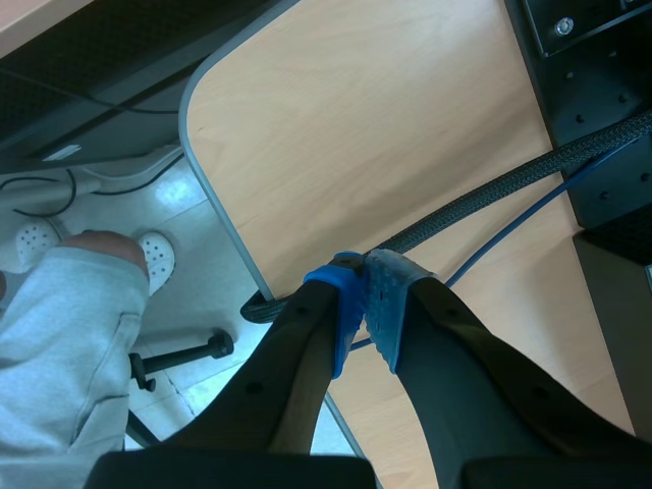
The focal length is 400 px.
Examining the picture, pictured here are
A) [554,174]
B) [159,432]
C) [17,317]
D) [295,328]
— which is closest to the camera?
[295,328]

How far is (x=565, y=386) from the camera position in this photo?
0.338 meters

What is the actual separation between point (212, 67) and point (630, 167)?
0.986 feet

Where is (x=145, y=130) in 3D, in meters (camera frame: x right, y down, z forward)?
(-0.318, -0.211, 0.689)

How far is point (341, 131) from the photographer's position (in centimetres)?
28.2

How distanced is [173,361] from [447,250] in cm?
88.2

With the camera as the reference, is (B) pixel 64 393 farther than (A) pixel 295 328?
Yes

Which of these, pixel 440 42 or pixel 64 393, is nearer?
pixel 440 42

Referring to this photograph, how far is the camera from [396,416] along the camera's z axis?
0.346m

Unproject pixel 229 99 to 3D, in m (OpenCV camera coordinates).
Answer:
(-0.069, -0.106, 0.277)

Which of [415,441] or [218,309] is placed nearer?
[415,441]

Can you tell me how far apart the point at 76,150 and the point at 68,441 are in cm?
42.5

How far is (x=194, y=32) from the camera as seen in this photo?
1.356 ft

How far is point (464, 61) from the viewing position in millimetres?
270

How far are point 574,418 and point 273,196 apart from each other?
0.256m

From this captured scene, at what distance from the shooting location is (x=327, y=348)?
0.324ft

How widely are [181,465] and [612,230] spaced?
32.3 centimetres

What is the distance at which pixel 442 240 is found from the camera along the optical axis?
0.305 meters

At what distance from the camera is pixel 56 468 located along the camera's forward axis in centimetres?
55.6

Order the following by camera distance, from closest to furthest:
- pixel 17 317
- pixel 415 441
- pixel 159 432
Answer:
pixel 415 441 → pixel 17 317 → pixel 159 432

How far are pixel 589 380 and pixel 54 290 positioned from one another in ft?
2.024

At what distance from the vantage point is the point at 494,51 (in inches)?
10.56

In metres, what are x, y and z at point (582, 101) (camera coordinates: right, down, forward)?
(0.172, -0.103, 0.270)
